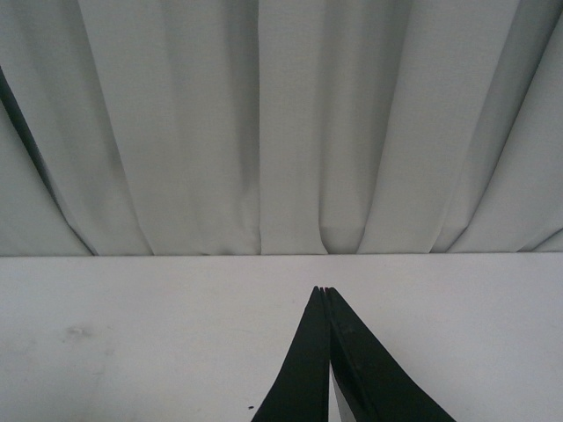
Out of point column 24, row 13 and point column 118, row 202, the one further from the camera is point column 118, row 202.
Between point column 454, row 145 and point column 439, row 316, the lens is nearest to point column 454, row 145.
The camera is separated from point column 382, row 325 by 38.4 cm.
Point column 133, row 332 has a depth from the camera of 37.9 cm.
